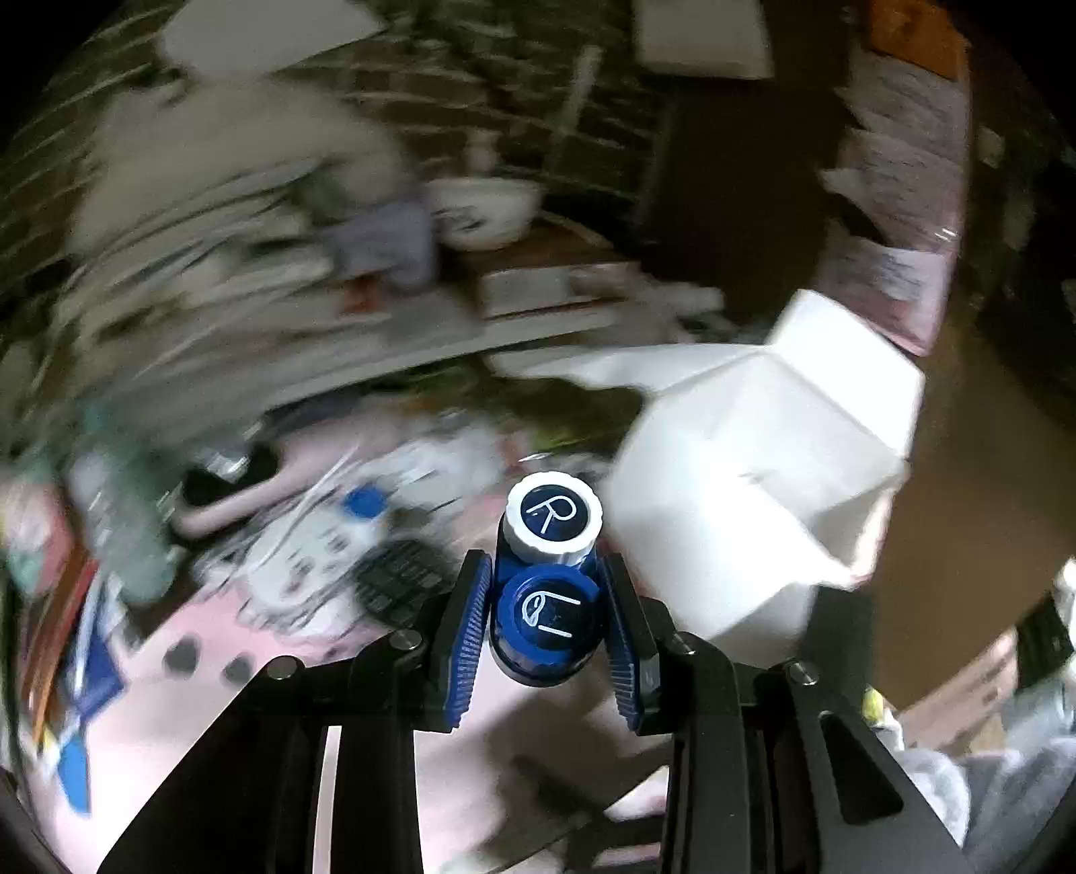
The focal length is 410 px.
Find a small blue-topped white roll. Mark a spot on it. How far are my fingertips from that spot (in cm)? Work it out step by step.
Where the fingertips would meet: pixel (536, 566), depth ~ 13.1 cm
Small blue-topped white roll: pixel (551, 514), depth ~ 11.4 cm
Ahead = object depth - fingertip depth = 11.4 - 13.1 = -1.7 cm
Right of the fingertips ~ 0.4 cm
Down from the fingertips ~ -1.9 cm
Distance = sqrt(ahead**2 + right**2 + down**2) = sqrt((-1.7)**2 + 0.4**2 + (-1.9)**2) = 2.6 cm
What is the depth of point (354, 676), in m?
0.064
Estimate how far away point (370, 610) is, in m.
0.206
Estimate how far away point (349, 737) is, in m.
0.049
